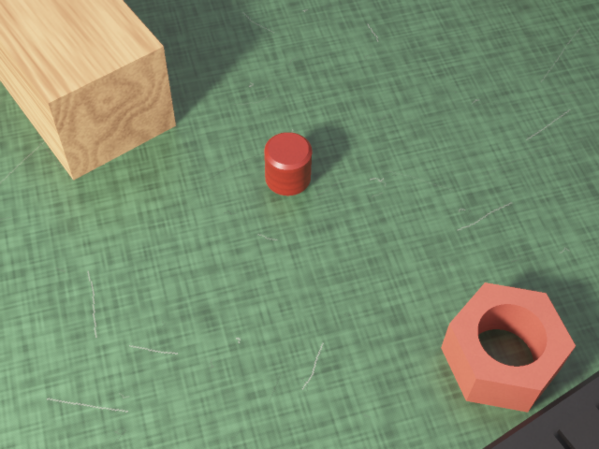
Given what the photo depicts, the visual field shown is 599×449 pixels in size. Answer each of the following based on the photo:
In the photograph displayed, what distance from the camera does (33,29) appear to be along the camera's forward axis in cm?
35.6

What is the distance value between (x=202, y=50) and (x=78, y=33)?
76 mm

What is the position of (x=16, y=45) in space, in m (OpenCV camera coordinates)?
(-0.111, -0.070, 0.351)

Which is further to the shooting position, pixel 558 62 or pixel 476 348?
pixel 558 62

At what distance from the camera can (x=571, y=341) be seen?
12.45 inches

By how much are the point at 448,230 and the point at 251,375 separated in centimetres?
10.1

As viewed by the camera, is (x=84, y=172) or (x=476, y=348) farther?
(x=84, y=172)

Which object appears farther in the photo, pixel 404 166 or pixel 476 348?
pixel 404 166

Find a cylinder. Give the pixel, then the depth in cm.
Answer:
[287, 164], 35.6 cm

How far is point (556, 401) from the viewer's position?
1.024ft

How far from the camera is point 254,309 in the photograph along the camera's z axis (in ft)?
1.130

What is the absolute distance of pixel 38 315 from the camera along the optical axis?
13.44 inches

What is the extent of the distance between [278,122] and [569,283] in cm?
14.1

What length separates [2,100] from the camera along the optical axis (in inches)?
15.71

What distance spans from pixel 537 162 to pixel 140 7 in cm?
20.1

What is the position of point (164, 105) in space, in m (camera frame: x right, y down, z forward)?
(-0.057, -0.050, 0.378)

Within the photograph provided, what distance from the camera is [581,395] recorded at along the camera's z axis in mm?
312

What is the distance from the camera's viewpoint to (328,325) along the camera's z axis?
341 mm
